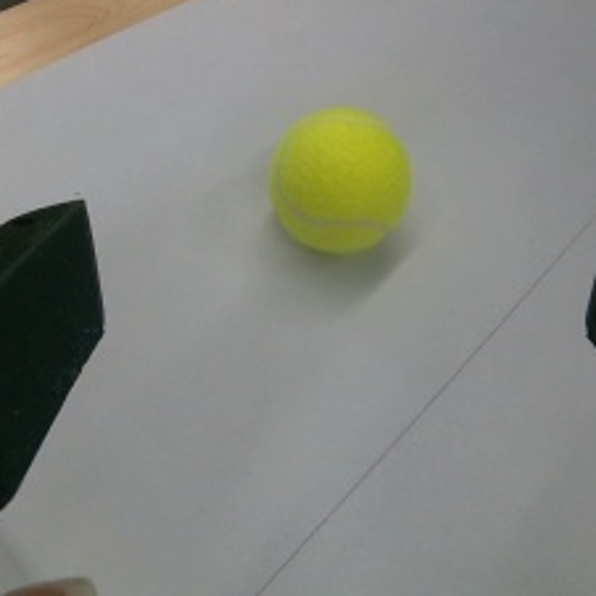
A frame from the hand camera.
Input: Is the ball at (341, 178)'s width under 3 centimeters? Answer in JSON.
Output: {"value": false}
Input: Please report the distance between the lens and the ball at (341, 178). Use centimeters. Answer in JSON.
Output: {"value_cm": 24.2}
